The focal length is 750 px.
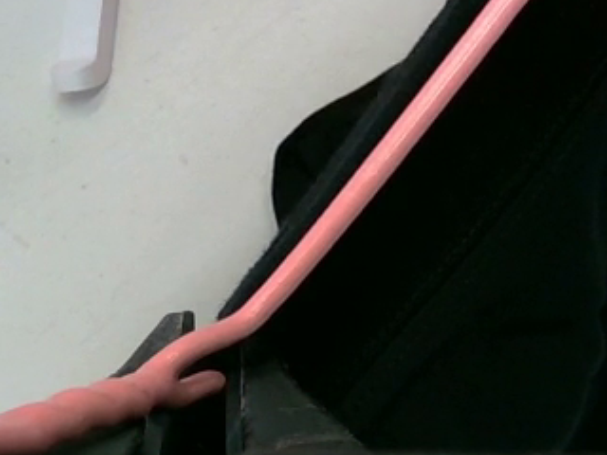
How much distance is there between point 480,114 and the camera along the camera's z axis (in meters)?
0.144

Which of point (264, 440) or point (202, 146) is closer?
point (264, 440)

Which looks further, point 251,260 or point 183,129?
point 183,129

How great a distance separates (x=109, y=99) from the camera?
0.493m

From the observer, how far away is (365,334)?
139 millimetres

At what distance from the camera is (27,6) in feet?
1.727

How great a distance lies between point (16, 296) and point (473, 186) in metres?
0.393

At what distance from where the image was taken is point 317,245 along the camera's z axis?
0.109 metres

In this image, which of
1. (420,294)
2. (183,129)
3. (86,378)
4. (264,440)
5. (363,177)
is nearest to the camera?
(264,440)

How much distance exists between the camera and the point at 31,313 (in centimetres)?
46.1

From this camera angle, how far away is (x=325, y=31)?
1.559 feet

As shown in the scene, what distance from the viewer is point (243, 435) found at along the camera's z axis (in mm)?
85

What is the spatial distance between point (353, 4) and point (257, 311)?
395mm

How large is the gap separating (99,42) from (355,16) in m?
0.167

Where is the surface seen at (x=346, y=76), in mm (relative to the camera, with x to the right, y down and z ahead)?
(26, -92, 464)

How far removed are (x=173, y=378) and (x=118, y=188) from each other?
1.260ft

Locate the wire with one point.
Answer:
(444, 88)

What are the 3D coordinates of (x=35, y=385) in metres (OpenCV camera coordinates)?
(-0.167, 0.098, 0.447)
